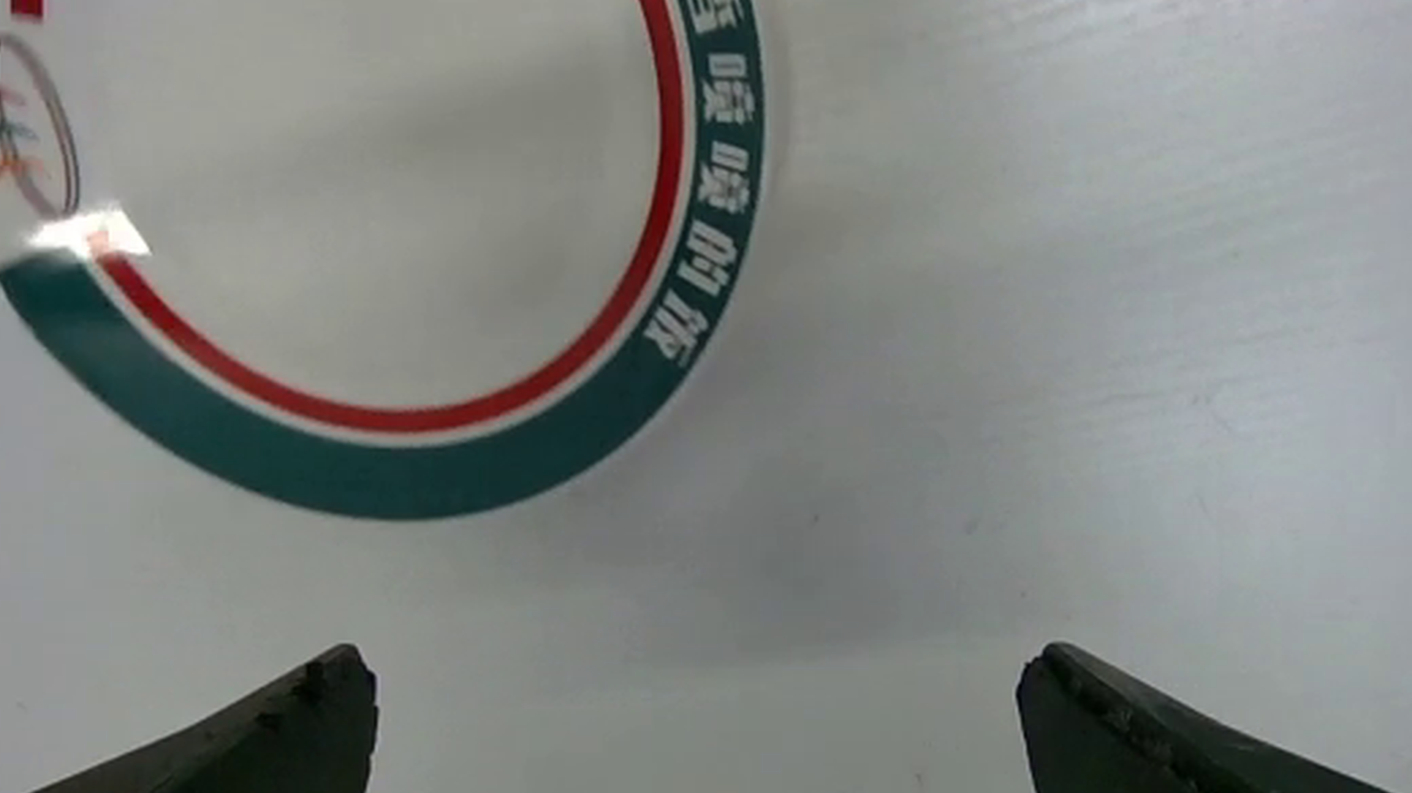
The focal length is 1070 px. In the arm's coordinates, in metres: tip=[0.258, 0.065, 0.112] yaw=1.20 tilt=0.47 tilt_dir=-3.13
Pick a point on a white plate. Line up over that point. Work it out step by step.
White plate: pixel (354, 153)
Going straight down, the gripper lands at: (793, 393)
Gap right in the image ~ -0.108 m
Gap up in the image ~ 0.056 m
Image right, in the arm's axes = (cos(yaw), sin(yaw)) = (cos(1.20), sin(1.20)) = (0.362, 0.932)
Image up, in the arm's axes = (-sin(yaw), cos(yaw)) = (-0.932, 0.362)
Move = gap right * image right + gap up * image up = -0.108 * (0.362, 0.932) + 0.056 * (-0.932, 0.362) = (-0.091, -0.080) m
New position = tip + move = (0.258, 0.065) + (-0.091, -0.080) = (0.167, -0.015) m
Length of the move = sqrt((-0.091)**2 + (-0.080)**2) = 0.121 m
Lined up to begin with (within 0.02 m)? 0.121 >= 0.02, so no
